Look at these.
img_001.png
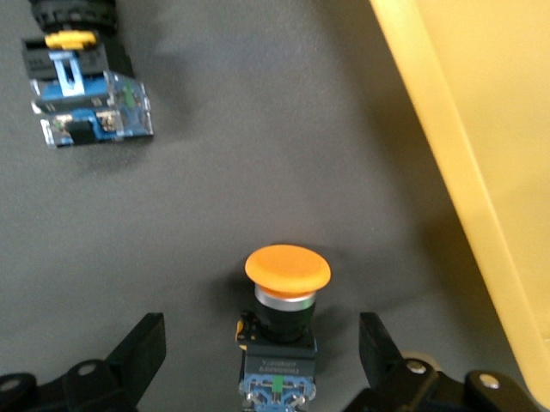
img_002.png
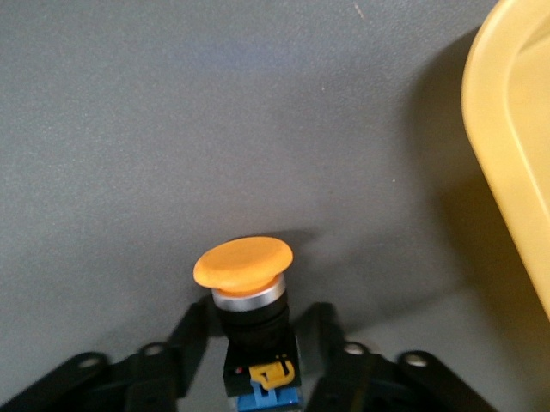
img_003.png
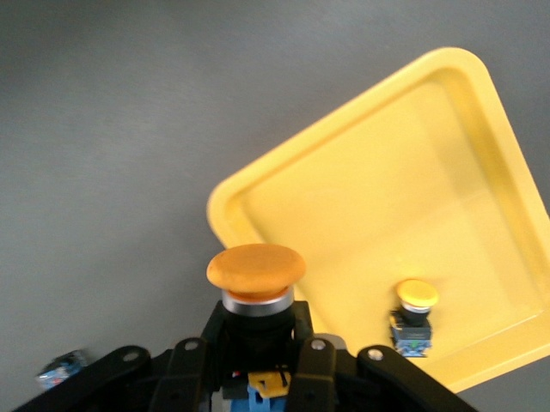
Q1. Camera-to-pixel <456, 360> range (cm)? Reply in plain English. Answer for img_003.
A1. From where the picture was taken, pixel <456, 360> is about 37.4 cm away.

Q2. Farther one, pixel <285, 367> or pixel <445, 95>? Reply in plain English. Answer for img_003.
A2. Measured from the camera, the farther of pixel <285, 367> and pixel <445, 95> is pixel <445, 95>.

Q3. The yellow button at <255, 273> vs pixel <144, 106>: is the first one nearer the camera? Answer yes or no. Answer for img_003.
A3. yes

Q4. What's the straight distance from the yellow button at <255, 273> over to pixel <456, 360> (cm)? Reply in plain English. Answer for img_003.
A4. As the crow flies, the yellow button at <255, 273> to pixel <456, 360> is 35.9 cm.

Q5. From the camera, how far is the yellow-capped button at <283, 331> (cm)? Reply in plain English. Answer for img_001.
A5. Looking through the camera, the yellow-capped button at <283, 331> is about 15.4 cm away.

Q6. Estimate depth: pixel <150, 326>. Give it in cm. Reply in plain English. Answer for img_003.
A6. Pixel <150, 326> has a depth from the camera of 38.8 cm.

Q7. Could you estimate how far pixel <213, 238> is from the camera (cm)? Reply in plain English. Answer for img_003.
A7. Relative to the camera, pixel <213, 238> sits at a depth of 34.8 cm.

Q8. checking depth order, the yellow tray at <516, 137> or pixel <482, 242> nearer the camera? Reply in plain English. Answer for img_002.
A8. Of the yellow tray at <516, 137> and pixel <482, 242>, the shallower in depth is the yellow tray at <516, 137>.

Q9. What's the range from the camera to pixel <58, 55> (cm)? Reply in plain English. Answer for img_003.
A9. The camera depth at pixel <58, 55> is 29.5 cm.

